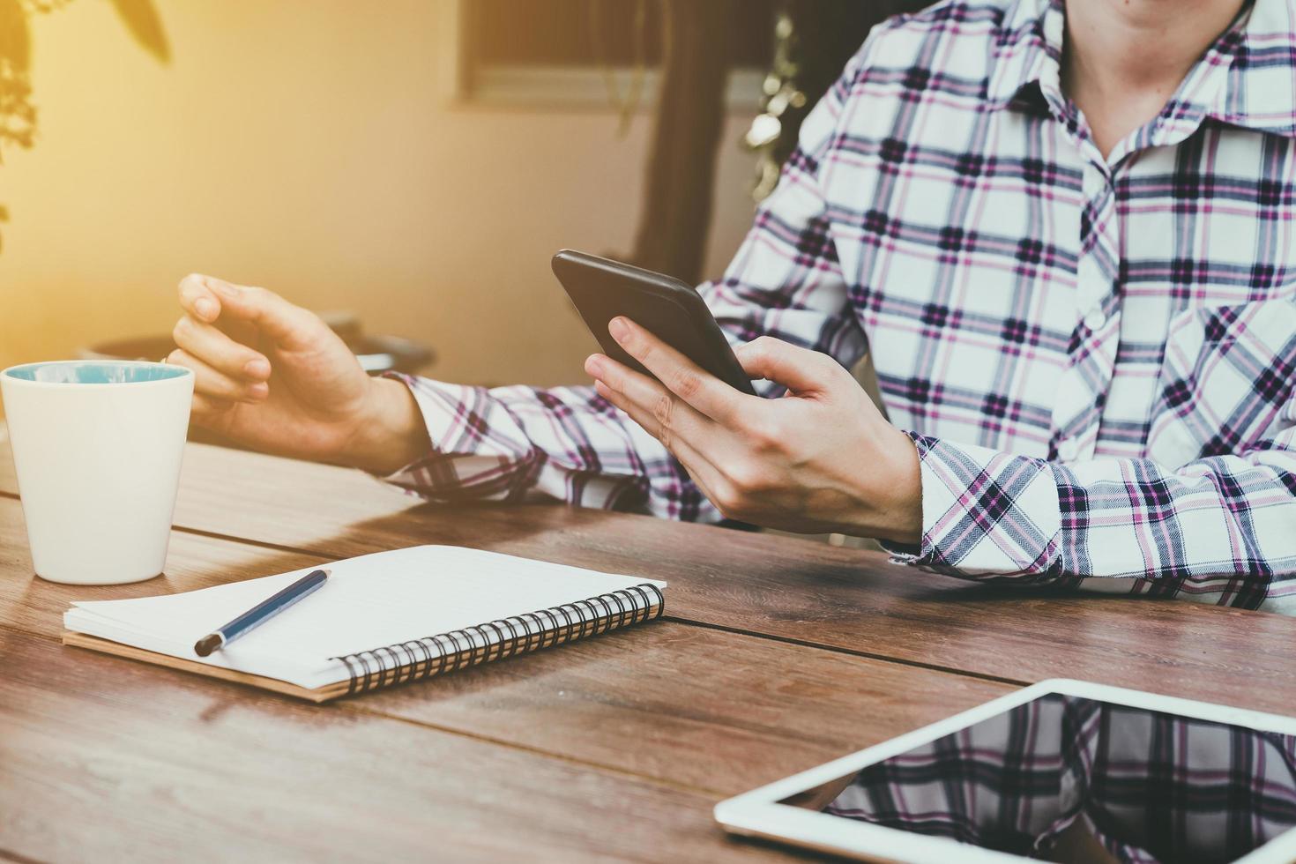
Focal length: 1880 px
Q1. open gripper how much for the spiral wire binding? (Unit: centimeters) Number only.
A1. 1.3

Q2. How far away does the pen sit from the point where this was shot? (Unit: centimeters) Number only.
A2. 67.6

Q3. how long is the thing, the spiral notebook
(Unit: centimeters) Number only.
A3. 22.1

